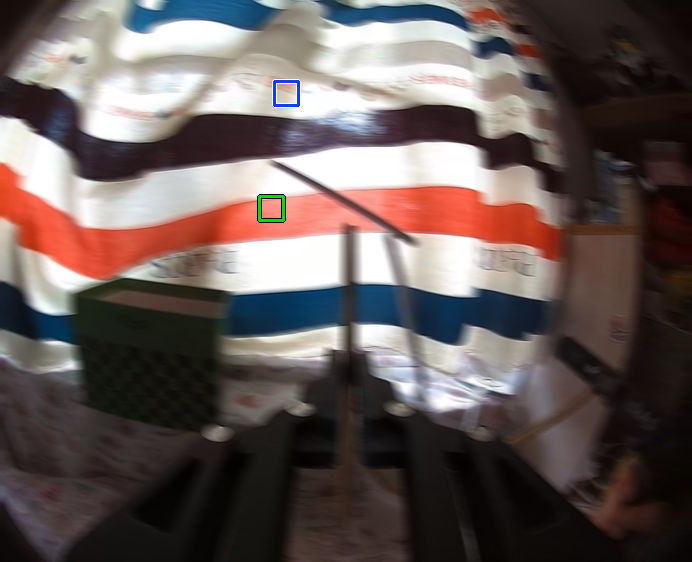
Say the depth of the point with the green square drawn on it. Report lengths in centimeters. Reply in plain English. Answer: 36.9 centimetres or so.
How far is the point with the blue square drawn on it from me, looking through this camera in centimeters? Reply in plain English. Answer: Close to 30.1 centimetres.
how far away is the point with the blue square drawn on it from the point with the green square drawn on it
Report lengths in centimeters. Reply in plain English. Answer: ~17.8 centimetres
